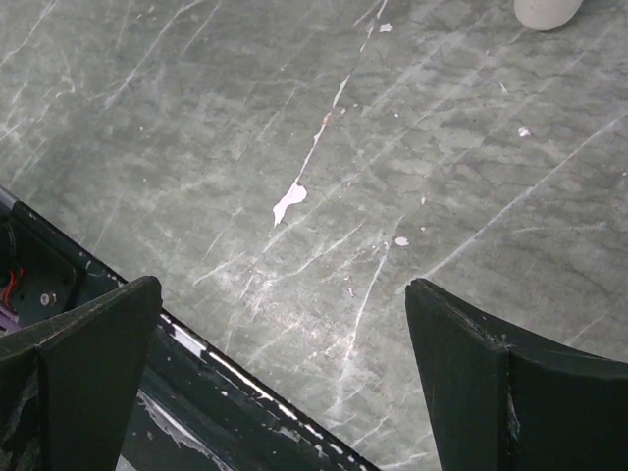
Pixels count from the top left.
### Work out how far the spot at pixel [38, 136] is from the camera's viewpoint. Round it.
Roughly 39 cm.

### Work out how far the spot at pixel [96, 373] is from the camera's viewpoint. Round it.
Roughly 10 cm.

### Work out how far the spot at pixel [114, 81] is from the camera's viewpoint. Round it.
Roughly 36 cm.

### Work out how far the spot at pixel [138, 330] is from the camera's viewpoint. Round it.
Roughly 13 cm.

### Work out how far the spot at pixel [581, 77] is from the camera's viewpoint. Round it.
Roughly 24 cm.

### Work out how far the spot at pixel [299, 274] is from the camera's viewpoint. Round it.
Roughly 29 cm.

